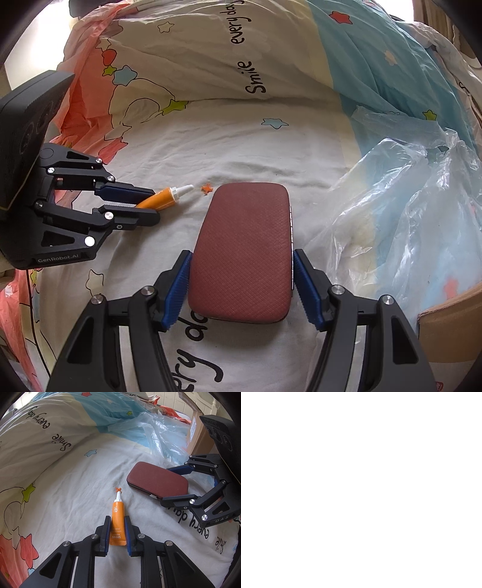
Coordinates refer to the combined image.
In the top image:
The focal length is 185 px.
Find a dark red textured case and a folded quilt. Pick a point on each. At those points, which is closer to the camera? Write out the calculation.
Dark red textured case: at (243, 253), depth: about 10.8 cm
Folded quilt: at (210, 60), depth: about 22.1 cm
Compare the depths: 10.8 < 22.1
Answer: dark red textured case
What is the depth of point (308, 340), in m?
0.090
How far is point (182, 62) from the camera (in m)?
0.230
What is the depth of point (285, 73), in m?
0.216
